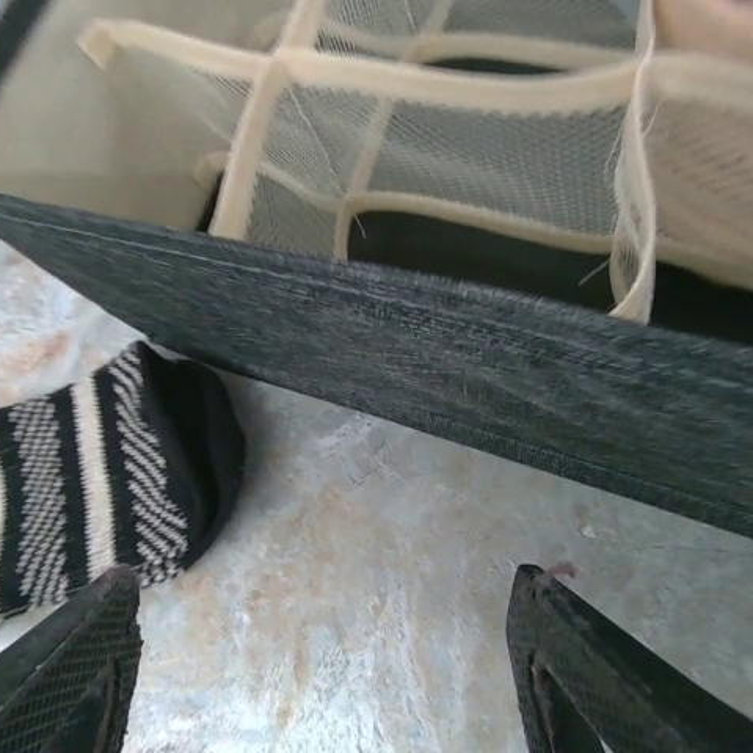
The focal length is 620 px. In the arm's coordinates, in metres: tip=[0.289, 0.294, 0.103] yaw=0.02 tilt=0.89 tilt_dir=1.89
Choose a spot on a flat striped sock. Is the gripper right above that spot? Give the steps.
Flat striped sock: at (7, 504)
Where the gripper would land: (435, 612)
Gap right in the image ≈ -0.156 m
Gap up in the image ≈ 0.039 m
Image right, in the arm's axes = (cos(yaw), sin(yaw)) = (cos(0.02), sin(0.02)) = (1.000, 0.020)
Image up, in the arm's axes = (-sin(yaw), cos(yaw)) = (-0.020, 1.000)
Move = gap right × image right + gap up × image up = -0.156 × (1.000, 0.020) + 0.039 × (-0.020, 1.000) = (-0.157, 0.036) m
Target = tip + move = (0.289, 0.294) + (-0.157, 0.036) = (0.132, 0.330) m
Length of the move = √((-0.157)² + 0.036²) = 0.161 m
Lined up (within 0.02 m)? 0.161 ≥ 0.02, so no
